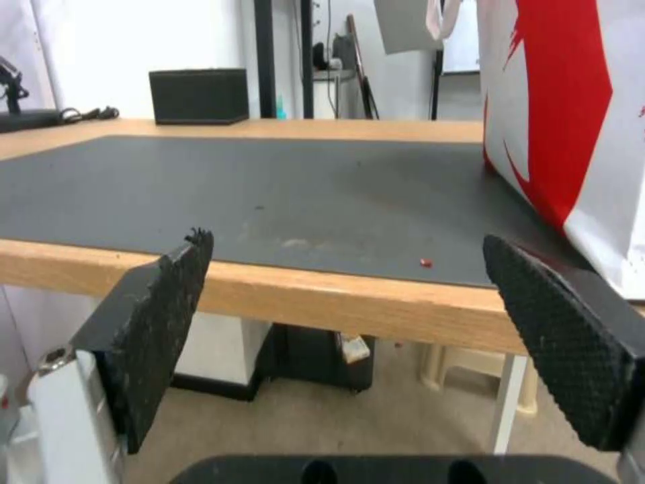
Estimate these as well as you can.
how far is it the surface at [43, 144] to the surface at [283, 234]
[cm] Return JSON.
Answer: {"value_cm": 67.8}
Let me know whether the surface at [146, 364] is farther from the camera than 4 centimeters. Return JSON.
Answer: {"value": true}
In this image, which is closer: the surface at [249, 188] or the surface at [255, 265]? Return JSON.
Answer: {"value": "surface at [255, 265]"}
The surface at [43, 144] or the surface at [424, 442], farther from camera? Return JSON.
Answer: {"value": "surface at [424, 442]"}
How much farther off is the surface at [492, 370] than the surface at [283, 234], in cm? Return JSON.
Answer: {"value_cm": 90.8}
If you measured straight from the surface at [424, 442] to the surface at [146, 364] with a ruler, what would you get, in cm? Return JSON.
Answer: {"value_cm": 112.6}
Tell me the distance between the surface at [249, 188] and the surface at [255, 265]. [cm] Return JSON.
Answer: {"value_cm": 15.4}
